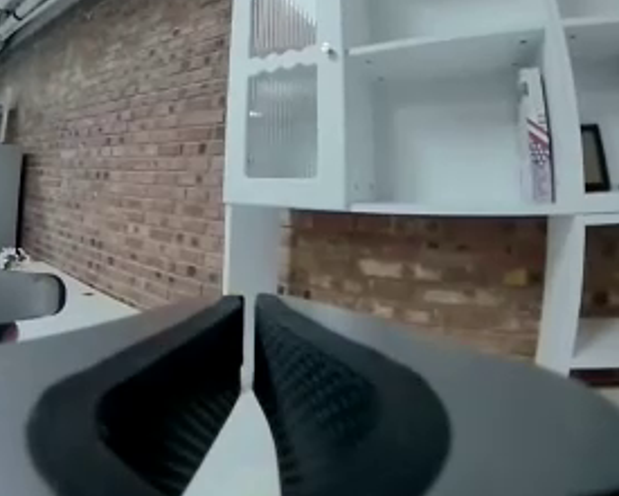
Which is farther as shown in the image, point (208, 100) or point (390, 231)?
point (208, 100)

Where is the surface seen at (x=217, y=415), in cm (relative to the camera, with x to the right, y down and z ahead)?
(-2.7, 5.5, 10.9)

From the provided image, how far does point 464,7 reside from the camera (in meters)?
0.699

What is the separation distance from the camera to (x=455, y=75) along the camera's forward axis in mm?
734

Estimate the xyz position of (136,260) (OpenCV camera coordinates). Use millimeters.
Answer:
(-742, 87, 1397)

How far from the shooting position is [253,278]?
0.911 m

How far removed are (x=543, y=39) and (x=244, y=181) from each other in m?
0.669

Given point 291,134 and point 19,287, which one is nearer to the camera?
point 19,287

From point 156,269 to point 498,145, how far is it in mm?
1267

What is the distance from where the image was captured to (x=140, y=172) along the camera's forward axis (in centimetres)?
133.7

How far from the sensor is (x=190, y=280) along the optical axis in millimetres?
1270

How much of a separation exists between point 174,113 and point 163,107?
0.275ft

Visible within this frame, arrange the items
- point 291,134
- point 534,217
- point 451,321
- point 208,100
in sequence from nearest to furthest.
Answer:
1. point 291,134
2. point 534,217
3. point 451,321
4. point 208,100

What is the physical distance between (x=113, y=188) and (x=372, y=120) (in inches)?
49.12

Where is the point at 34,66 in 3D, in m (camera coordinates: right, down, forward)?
(-2.111, -1.258, 1.809)

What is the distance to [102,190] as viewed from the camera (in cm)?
147.1

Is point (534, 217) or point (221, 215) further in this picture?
point (221, 215)

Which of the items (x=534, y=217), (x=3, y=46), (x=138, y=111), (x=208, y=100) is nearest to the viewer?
(x=534, y=217)

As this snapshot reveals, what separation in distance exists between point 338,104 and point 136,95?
116.3 centimetres

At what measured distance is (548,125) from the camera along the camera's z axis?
0.562 metres

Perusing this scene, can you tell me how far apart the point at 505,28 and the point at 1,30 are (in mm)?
3347

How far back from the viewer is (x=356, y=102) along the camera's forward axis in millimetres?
696

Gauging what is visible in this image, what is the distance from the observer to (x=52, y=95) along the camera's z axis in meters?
1.677
